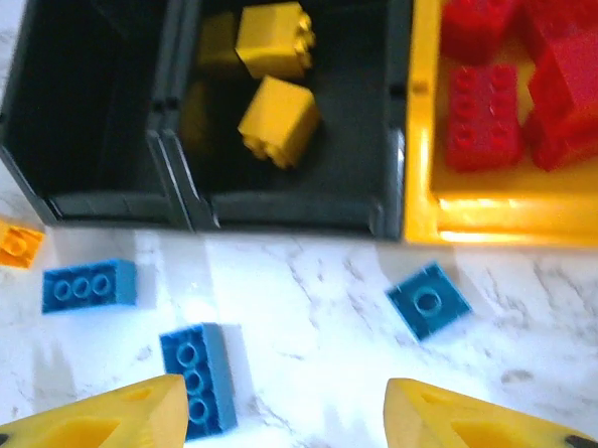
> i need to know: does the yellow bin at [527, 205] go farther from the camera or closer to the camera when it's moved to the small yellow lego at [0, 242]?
Farther
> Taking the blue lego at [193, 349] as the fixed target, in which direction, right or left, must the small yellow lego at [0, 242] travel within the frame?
Right
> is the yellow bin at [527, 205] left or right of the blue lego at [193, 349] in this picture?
Right
